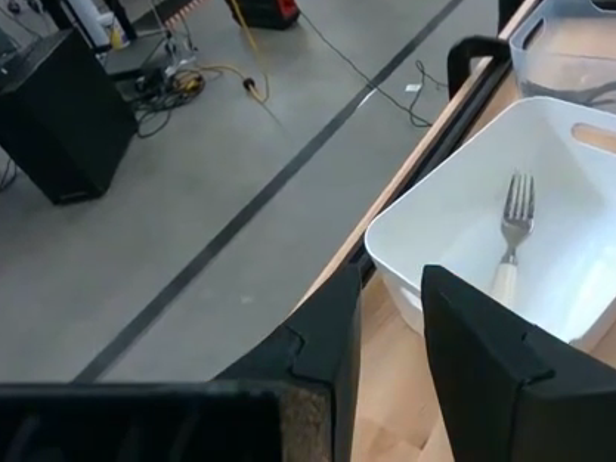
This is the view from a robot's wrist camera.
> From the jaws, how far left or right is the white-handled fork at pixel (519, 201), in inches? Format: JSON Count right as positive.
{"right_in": 5.0}
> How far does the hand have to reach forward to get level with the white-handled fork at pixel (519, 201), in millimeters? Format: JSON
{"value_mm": 267}
